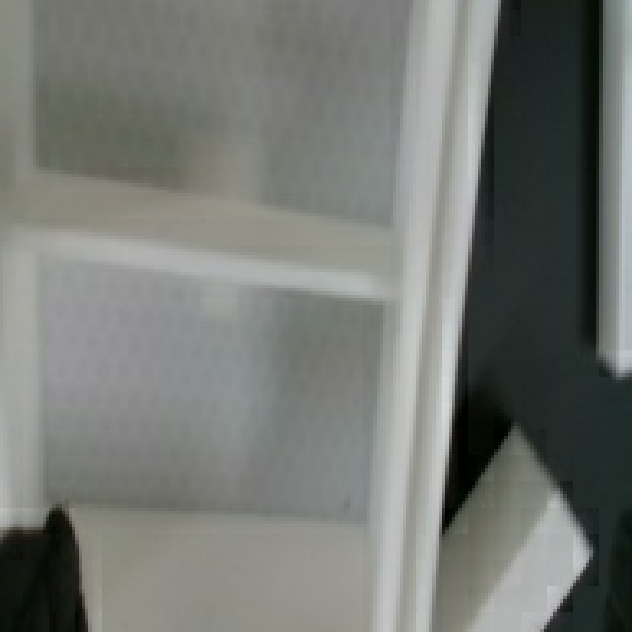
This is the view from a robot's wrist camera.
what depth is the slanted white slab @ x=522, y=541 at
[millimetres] I'd estimate 172 mm.
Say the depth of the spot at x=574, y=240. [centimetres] I'd estimate 18.6 cm.
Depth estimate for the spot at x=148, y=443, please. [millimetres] Approximately 180 mm.
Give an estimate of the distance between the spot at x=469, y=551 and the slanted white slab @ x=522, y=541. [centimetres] The distance is about 2.1 cm.
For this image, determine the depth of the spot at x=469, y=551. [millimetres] It's about 187 mm away.
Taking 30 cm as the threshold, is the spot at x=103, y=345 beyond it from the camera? No
